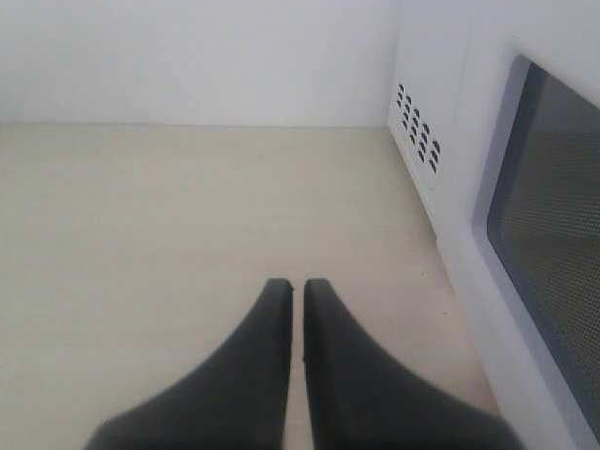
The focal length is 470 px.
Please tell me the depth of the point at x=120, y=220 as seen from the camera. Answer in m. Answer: About 0.480 meters
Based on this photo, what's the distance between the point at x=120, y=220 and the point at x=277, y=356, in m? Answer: About 0.437 meters
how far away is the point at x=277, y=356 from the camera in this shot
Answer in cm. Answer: About 8.0 centimeters
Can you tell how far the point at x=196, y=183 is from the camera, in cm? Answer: About 54.0 centimeters
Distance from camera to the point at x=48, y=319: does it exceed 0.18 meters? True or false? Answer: True
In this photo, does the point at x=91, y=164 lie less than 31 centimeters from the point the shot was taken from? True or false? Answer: False
